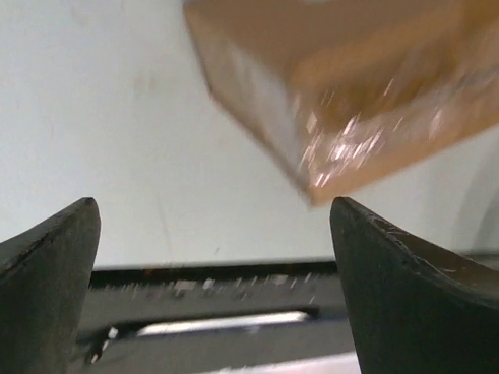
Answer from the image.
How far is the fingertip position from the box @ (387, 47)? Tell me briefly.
It measures 10.5 cm.
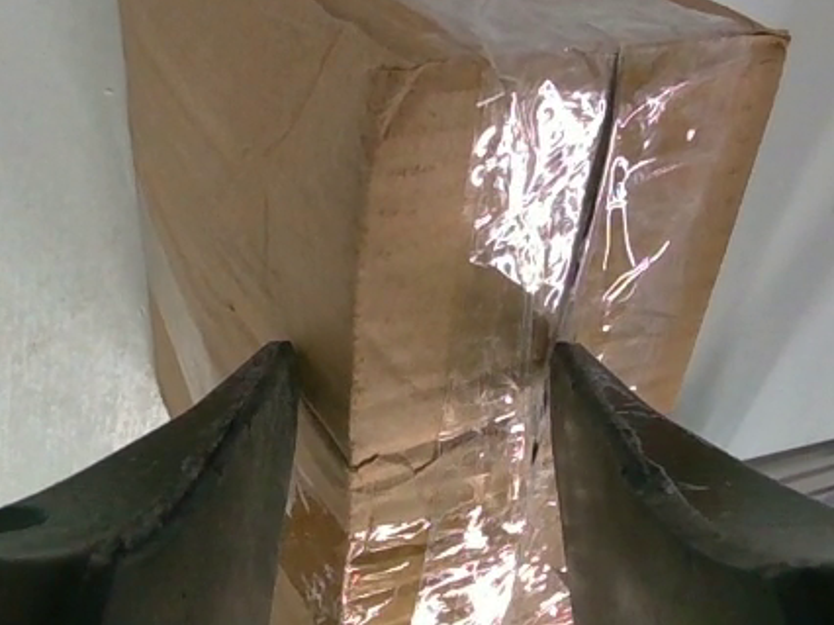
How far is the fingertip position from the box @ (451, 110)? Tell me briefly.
It measures 5.2 cm.
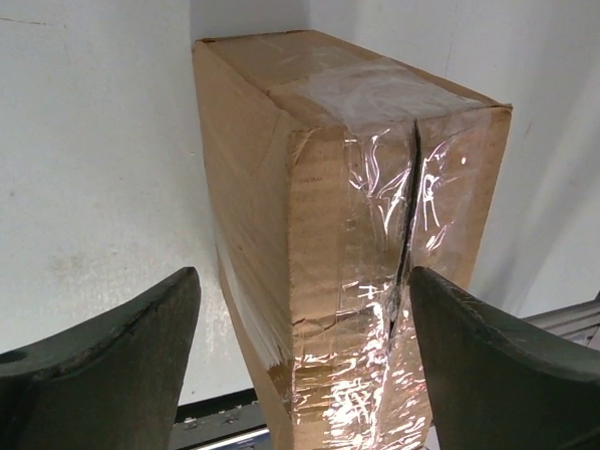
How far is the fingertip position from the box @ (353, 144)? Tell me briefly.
It measures 5.0 cm.
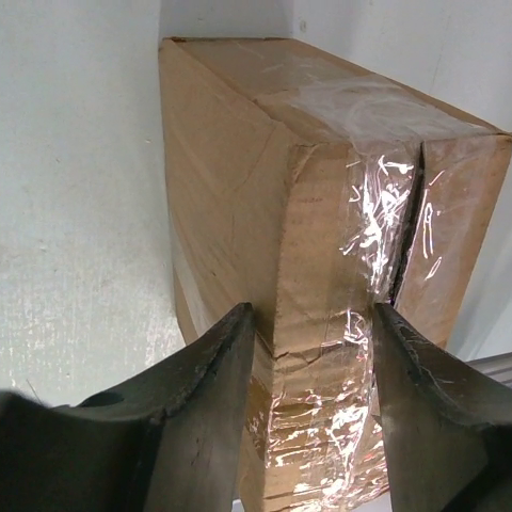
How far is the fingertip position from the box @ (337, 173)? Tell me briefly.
It measures 5.2 cm.
